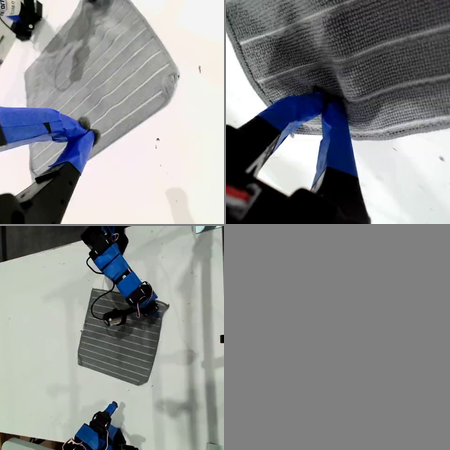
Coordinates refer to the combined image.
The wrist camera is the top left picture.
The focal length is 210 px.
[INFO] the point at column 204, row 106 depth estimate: 203 millimeters.
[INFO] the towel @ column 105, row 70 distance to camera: 316 millimeters.
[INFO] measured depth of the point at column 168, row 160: 213 millimeters.
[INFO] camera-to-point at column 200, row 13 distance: 233 millimeters.
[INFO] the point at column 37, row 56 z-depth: 513 millimeters.
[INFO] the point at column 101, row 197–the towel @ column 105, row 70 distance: 176 millimeters.
